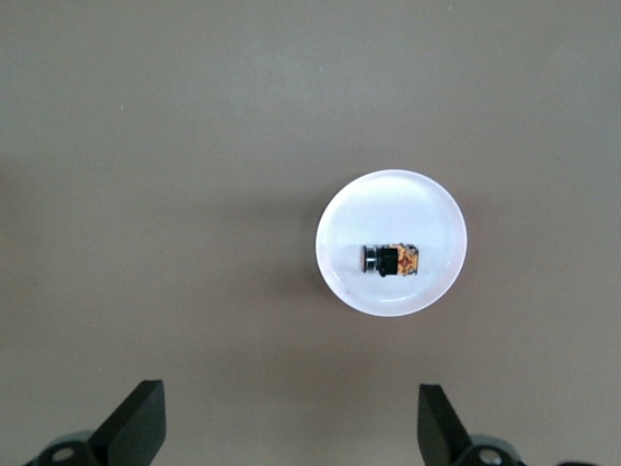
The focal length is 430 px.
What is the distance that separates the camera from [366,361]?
1.917 feet

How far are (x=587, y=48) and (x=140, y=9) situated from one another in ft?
1.697

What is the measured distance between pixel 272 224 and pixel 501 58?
0.335 metres

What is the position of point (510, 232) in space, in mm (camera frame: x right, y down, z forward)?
(254, -1, 540)

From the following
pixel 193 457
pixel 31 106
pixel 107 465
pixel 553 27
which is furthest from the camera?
pixel 193 457

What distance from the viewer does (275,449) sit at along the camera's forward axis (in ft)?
2.028

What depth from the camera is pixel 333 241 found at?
0.544m

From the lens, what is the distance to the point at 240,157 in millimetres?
530

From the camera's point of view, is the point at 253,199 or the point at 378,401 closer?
the point at 253,199

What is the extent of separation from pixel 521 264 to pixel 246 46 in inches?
17.07

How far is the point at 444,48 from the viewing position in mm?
496

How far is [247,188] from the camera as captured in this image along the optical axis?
0.538 metres

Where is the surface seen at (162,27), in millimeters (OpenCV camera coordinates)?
(-169, -235, 500)

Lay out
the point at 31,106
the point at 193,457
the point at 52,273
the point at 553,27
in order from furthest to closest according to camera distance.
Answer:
the point at 193,457, the point at 52,273, the point at 31,106, the point at 553,27

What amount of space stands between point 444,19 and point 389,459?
587 mm

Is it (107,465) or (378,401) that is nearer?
(107,465)

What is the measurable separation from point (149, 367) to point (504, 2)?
63.6cm

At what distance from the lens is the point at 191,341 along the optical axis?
0.585 m

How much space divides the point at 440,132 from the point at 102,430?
1.589 feet

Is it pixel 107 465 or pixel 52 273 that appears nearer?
pixel 107 465

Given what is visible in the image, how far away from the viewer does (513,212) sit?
0.534 m

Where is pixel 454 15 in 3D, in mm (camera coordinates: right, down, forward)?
(165, -248, 488)

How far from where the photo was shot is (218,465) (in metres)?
0.626
